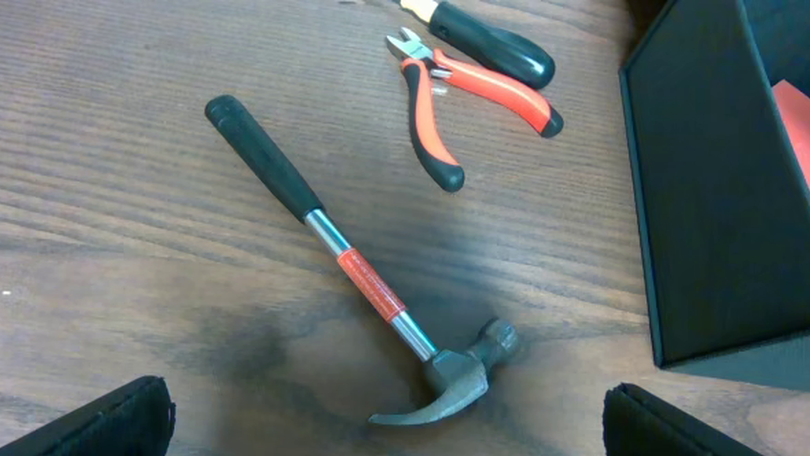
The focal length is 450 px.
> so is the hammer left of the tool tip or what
nope
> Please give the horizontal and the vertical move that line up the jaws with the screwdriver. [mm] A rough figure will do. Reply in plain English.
59 mm to the right and 63 mm up, then it's aligned.
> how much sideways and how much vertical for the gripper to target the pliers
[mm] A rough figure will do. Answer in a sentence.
Shift 21 mm to the right and 57 mm up.
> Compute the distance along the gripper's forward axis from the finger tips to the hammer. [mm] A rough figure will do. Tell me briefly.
Looks like 58 mm.
